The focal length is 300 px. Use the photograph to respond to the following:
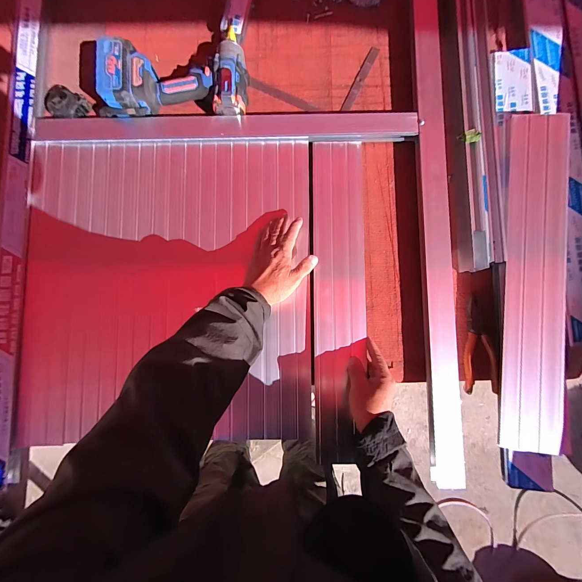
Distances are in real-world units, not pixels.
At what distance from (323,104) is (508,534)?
5.277ft

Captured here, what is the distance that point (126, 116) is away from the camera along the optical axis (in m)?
0.579

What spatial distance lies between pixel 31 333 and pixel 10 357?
51 mm

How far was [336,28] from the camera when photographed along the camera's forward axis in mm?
598

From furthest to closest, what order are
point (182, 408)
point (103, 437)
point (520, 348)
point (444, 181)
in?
point (444, 181) → point (520, 348) → point (182, 408) → point (103, 437)

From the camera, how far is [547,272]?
1.581ft

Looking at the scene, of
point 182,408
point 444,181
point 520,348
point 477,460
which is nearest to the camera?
point 182,408

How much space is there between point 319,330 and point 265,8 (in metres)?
0.639

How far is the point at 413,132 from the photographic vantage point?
0.546 m

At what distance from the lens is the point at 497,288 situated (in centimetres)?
52.6

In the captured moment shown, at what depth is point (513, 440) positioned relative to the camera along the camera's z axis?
1.518 feet

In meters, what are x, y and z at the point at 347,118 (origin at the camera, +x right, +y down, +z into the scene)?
(0.111, -0.331, 0.580)

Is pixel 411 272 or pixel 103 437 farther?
pixel 411 272

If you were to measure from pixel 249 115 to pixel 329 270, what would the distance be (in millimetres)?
336

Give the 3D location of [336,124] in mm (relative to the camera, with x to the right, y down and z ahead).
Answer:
(90, -320, 580)

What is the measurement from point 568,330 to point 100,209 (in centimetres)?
85.4

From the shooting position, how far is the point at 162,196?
1.839 ft

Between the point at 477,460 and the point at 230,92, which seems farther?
the point at 477,460

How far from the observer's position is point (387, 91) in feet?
1.911

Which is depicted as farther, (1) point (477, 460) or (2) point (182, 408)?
(1) point (477, 460)

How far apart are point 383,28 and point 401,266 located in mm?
481

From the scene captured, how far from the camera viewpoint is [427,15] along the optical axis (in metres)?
0.560

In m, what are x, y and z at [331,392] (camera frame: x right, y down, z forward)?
(0.070, 0.174, 0.502)
